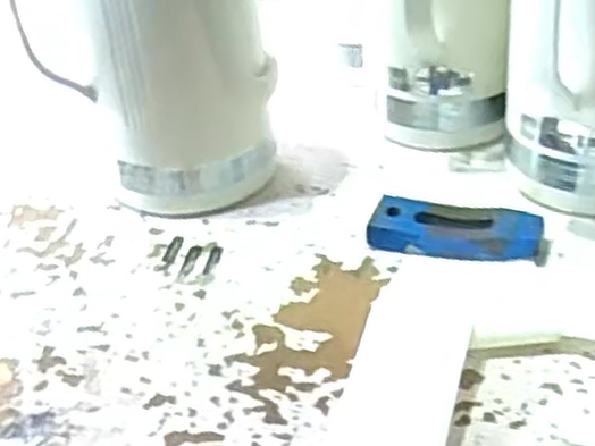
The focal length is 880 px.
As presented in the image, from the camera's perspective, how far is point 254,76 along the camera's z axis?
2.403 feet

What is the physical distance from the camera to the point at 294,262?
701 mm

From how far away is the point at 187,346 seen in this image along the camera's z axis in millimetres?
627

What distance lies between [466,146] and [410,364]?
13.18 inches

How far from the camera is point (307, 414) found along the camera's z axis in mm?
561

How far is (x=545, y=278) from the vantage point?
645 millimetres

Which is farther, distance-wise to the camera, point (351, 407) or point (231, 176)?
point (231, 176)

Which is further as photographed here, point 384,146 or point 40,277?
point 384,146

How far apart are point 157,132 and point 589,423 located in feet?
1.344

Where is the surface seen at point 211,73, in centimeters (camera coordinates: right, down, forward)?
(-6.8, -12.0, 70.6)

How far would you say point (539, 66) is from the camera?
68.0 cm

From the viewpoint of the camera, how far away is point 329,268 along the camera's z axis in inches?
27.18

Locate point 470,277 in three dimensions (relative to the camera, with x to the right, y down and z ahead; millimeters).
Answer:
(128, 41, 643)

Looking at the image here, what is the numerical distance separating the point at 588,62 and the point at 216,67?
0.951 ft

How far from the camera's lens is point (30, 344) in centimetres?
64.1

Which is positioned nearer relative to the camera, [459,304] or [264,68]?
[459,304]

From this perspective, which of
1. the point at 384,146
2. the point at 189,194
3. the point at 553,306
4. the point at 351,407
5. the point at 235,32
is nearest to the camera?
the point at 351,407

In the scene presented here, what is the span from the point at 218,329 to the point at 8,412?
0.147 meters

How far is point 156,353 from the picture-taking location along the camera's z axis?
0.624m

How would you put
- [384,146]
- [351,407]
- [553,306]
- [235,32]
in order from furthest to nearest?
[384,146]
[235,32]
[553,306]
[351,407]

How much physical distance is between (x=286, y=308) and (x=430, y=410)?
16.0 centimetres

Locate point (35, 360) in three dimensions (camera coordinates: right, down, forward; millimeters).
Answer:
(-180, 95, 628)

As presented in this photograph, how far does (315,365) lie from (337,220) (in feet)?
0.596
